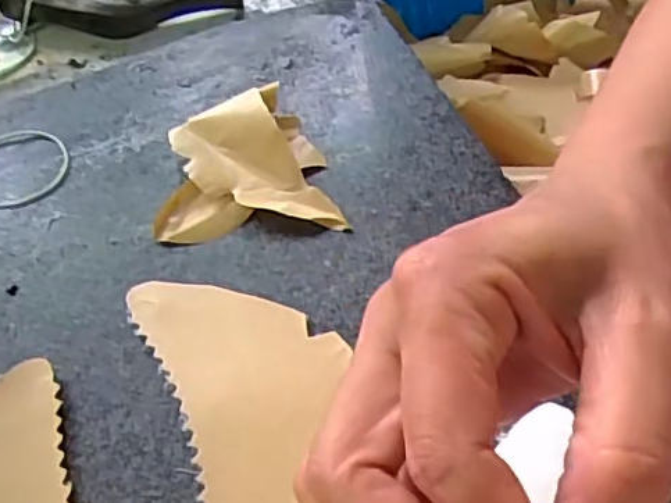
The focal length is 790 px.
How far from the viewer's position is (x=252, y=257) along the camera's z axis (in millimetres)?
354

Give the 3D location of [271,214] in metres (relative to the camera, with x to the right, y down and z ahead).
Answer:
(-0.029, -0.017, 0.360)

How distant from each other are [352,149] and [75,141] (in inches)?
5.63

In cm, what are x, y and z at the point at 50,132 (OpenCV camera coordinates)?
(-14.9, -6.2, 40.6)

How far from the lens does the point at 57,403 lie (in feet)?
1.013

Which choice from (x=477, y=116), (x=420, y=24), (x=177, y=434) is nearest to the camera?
(x=177, y=434)

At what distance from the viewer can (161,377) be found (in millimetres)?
318

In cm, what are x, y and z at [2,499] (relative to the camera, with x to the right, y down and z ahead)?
(-12.2, 9.1, 28.3)

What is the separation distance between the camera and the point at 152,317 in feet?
1.095

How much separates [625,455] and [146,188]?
27.5 cm

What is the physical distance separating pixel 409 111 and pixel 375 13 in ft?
0.269

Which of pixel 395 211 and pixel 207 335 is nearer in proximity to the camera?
pixel 207 335

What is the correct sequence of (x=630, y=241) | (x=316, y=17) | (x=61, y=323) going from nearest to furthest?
(x=630, y=241)
(x=61, y=323)
(x=316, y=17)

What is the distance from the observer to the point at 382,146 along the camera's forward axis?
389 mm

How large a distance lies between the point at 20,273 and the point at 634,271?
0.272 metres

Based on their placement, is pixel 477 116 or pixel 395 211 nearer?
pixel 395 211

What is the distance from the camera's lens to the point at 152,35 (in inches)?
18.81

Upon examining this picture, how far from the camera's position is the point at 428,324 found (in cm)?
17.9

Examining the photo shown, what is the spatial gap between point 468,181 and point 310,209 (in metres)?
0.076

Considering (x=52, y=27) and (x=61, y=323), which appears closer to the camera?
(x=61, y=323)

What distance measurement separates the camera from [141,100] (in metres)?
0.416

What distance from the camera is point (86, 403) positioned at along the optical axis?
316mm

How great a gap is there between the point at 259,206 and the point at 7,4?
23.7 centimetres
